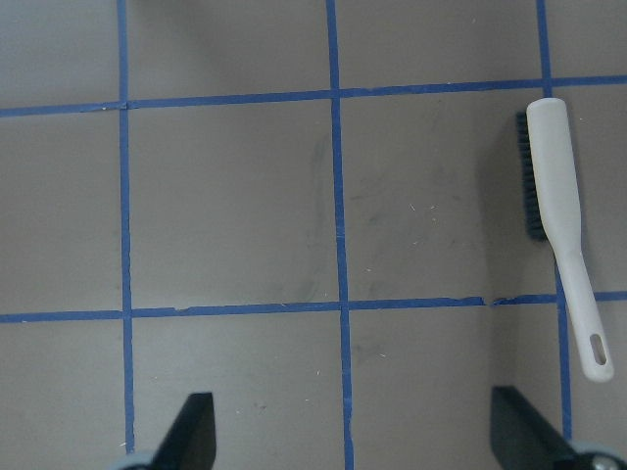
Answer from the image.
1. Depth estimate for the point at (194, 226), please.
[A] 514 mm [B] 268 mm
A
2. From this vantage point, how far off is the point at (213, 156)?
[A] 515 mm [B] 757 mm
A
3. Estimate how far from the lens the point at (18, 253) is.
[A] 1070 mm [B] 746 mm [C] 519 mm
C
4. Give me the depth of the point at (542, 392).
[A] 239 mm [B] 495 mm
B
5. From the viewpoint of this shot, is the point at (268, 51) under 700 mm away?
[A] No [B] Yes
B
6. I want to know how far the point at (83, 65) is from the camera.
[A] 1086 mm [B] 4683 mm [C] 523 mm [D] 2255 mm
C
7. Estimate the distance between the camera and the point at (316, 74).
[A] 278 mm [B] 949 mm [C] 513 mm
C
